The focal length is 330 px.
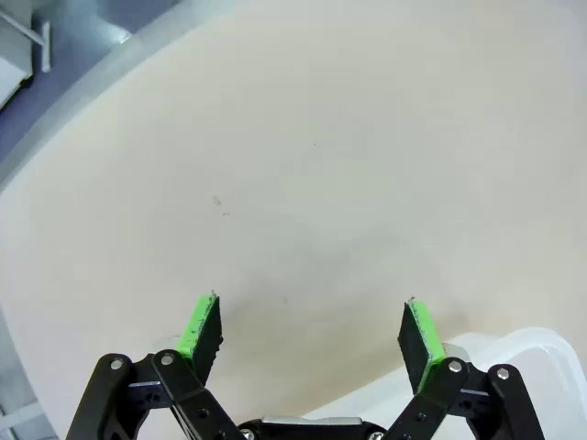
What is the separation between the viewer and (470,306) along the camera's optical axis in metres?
0.219

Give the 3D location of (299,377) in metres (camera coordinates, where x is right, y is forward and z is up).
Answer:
(0.004, 0.232, -0.114)

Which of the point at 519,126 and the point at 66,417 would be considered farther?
the point at 66,417

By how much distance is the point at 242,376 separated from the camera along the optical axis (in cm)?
23.7

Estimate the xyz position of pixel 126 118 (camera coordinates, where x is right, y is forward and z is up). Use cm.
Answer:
(-15.7, 27.4, 9.9)

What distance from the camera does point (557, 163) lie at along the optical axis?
217 mm

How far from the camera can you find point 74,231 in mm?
272

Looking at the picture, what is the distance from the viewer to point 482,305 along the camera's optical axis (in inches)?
8.56

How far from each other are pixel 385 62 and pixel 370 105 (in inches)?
1.74

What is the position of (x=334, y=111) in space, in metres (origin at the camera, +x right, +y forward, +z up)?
(0.031, 0.247, 0.088)

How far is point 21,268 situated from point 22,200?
77mm

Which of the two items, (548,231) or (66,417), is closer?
(548,231)

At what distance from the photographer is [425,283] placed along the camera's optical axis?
0.741 ft

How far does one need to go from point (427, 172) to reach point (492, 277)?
0.308 feet

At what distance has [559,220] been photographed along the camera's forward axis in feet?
0.698

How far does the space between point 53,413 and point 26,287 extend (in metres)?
0.148

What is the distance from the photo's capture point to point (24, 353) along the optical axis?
0.894 feet

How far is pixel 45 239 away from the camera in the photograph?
277 mm

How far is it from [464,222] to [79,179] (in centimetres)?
34.3

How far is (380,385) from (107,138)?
1.044 ft

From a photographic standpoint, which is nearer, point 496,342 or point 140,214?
point 496,342
